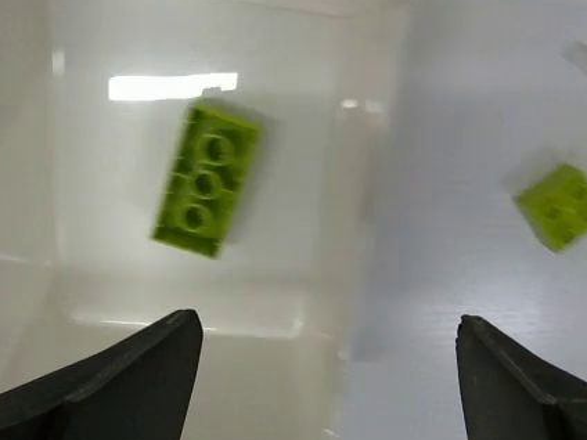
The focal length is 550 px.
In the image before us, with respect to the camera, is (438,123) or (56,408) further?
(438,123)

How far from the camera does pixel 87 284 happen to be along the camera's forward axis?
0.279 m

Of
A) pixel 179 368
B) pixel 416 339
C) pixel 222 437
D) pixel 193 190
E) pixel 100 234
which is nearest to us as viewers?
pixel 179 368

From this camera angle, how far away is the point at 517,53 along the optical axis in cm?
25.6

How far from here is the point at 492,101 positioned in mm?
262

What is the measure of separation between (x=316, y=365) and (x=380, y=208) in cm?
8.5

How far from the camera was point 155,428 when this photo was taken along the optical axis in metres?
0.118

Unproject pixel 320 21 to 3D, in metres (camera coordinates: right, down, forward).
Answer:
(0.012, -0.088, 0.249)

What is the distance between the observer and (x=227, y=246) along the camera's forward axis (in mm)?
276

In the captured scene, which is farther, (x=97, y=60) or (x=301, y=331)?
(x=301, y=331)

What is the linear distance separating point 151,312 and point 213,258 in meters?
0.055

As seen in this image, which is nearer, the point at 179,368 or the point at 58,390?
the point at 58,390

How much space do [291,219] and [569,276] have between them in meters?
0.158

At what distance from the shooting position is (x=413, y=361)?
0.300 metres

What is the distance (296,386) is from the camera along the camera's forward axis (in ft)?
0.832

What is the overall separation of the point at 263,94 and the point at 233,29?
0.030 m

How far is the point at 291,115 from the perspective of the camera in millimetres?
260

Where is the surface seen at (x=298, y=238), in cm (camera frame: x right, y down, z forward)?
(0.3, 1.0, 27.7)

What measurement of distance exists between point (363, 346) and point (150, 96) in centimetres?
16.7

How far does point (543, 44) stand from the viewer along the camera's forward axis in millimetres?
255

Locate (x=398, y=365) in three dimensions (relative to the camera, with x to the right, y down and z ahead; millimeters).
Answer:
(60, 83, 301)

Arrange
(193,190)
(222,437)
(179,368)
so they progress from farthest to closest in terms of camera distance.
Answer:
(193,190) → (222,437) → (179,368)

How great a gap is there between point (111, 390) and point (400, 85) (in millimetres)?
205
